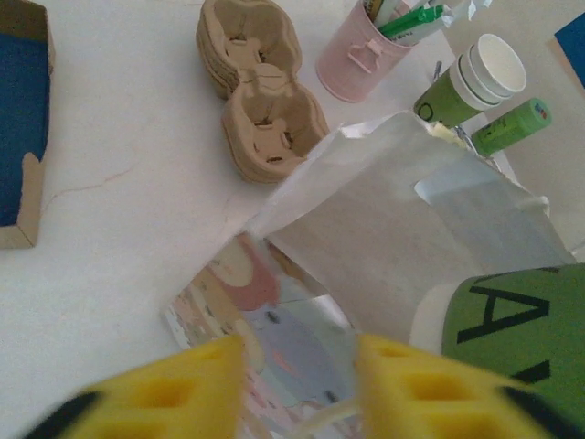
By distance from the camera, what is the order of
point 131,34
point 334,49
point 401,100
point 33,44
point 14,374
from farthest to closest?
point 401,100
point 334,49
point 131,34
point 33,44
point 14,374

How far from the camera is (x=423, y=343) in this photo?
13.4 centimetres

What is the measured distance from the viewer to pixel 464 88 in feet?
1.555

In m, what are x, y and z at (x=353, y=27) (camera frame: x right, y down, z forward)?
(0.074, -0.234, 0.437)

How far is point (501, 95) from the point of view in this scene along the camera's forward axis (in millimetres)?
462

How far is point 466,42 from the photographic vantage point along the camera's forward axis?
0.735m

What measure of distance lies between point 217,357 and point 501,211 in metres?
0.164

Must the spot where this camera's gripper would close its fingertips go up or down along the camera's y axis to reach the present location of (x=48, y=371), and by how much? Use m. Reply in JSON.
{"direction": "down", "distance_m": 0.085}

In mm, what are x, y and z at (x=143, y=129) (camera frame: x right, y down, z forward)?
(-158, -94, 377)

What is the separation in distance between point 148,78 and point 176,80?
0.031 meters

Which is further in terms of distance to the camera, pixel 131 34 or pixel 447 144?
pixel 131 34

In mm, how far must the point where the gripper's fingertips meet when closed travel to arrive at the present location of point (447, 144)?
127

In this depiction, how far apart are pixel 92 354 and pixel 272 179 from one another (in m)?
0.219

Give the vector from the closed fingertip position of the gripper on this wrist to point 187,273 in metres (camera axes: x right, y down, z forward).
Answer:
(-0.104, 0.019, 0.256)

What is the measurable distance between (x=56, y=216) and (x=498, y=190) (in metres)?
0.342

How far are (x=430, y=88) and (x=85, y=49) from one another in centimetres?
45.2

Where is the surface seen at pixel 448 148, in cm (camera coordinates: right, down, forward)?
(7.5, -3.4, 17.3)

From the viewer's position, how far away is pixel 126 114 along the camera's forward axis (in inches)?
14.73

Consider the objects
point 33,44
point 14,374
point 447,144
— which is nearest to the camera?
point 447,144

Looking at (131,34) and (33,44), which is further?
(131,34)

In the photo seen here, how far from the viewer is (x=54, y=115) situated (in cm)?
34.3

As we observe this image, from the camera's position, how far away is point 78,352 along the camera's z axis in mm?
292

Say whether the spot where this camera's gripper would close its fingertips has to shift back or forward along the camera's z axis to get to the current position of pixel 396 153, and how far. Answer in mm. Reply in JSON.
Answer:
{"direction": "forward", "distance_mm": 88}

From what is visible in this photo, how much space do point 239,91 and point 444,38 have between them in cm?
54.0

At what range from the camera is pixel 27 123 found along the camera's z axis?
32.3 centimetres

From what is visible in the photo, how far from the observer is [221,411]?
0.073 m

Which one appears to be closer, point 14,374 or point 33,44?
point 14,374
